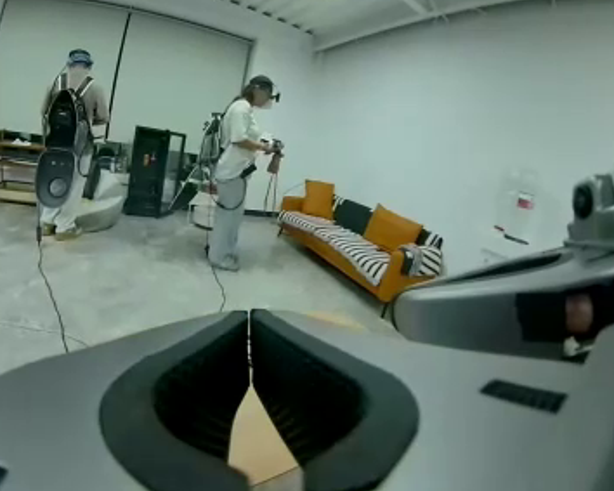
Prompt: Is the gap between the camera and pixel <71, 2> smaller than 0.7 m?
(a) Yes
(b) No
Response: (b)

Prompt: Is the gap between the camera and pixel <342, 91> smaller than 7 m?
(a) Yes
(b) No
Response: (a)

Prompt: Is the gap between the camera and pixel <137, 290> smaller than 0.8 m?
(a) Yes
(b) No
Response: (b)

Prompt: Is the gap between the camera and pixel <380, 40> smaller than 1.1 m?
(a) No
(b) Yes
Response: (a)

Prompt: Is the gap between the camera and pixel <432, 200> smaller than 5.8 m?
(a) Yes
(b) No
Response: (a)

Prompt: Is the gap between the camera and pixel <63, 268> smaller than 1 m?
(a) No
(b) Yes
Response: (a)

